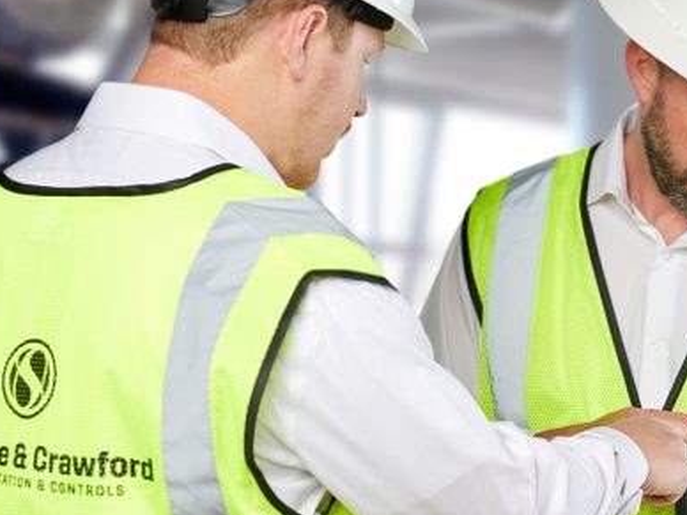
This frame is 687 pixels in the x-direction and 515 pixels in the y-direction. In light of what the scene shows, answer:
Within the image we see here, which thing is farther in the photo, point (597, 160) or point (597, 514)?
point (597, 160)

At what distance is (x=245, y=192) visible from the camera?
103 cm

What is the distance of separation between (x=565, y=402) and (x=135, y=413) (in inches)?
23.1

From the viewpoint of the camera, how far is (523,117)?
166 inches

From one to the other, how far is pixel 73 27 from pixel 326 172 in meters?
0.62

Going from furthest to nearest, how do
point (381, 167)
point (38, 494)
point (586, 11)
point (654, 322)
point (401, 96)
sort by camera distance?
point (401, 96) > point (381, 167) > point (586, 11) > point (654, 322) > point (38, 494)

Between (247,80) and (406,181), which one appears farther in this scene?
(406,181)

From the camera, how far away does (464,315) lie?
5.15 ft

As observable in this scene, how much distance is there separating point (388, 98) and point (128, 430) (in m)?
3.18

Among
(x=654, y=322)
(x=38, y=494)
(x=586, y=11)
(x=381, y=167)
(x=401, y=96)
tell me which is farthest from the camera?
(x=401, y=96)

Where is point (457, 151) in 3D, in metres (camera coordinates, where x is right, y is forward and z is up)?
(0.29, 3.90, 0.27)

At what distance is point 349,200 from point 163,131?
215 centimetres

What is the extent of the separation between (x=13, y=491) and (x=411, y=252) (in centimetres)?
280

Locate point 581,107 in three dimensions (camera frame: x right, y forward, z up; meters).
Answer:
(0.40, 2.50, 0.25)

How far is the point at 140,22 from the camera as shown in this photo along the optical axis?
2.87 meters

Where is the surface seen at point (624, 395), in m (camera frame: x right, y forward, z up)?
(0.27, 1.43, -0.13)

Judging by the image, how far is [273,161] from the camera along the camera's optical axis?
3.77 ft

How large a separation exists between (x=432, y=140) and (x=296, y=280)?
2.92 m

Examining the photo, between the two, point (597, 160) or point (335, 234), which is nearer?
point (335, 234)

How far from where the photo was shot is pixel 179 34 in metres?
1.12

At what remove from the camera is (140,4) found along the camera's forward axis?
285 cm

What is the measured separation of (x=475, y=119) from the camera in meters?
4.07

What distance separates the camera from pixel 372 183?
11.1 feet
